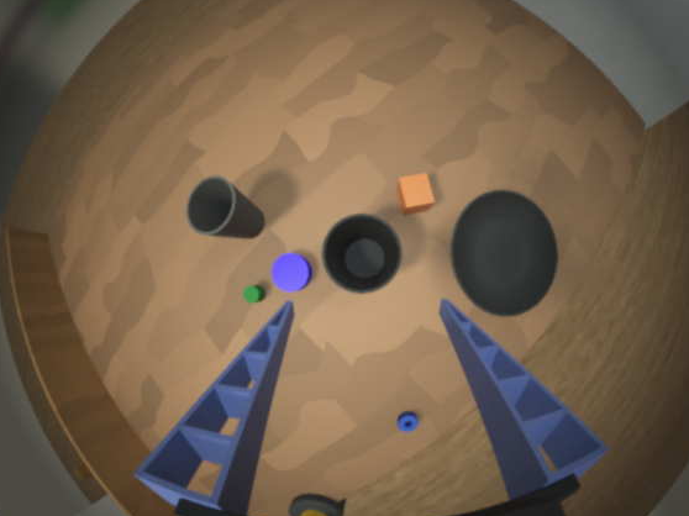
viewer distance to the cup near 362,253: 33 centimeters
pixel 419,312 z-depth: 33 centimeters
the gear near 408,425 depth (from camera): 31 centimeters
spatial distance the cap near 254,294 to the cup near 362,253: 14 centimeters
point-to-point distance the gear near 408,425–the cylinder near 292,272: 25 centimeters
